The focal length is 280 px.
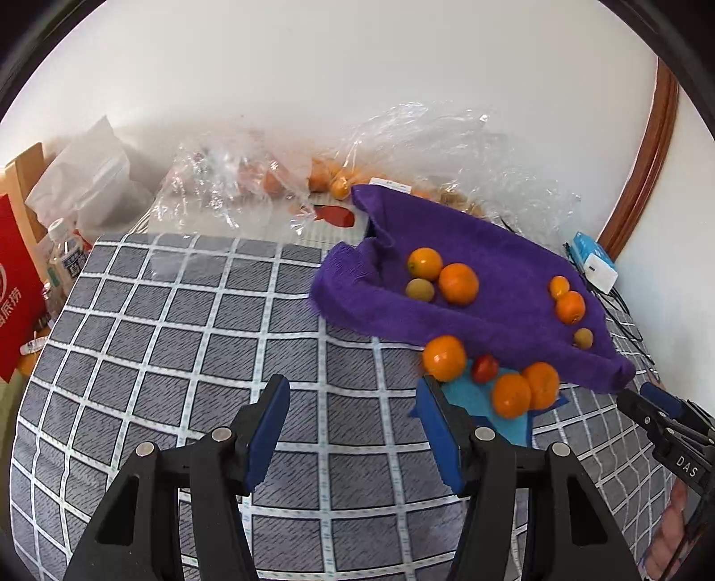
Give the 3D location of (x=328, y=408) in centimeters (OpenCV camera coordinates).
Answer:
(-1.5, 5.9, 15.9)

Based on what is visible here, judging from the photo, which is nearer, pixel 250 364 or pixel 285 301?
pixel 250 364

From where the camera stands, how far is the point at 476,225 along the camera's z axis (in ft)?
1.091

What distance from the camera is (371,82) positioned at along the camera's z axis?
0.314 m

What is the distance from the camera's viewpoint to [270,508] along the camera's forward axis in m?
0.112

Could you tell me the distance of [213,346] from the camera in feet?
0.564

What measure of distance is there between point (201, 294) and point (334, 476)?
0.546 feet

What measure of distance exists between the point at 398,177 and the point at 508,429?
34.0 cm

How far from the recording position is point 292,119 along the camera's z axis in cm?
35.2

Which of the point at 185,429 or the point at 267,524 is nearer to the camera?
the point at 267,524

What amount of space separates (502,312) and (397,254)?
12.6 cm

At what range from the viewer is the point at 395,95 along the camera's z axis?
1.077 ft

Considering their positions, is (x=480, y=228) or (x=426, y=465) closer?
(x=426, y=465)

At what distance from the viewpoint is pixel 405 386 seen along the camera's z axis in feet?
0.600

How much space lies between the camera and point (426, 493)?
0.132 meters

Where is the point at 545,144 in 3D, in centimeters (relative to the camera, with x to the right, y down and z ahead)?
(36.9, -31.8, 35.9)

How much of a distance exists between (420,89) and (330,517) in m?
0.513
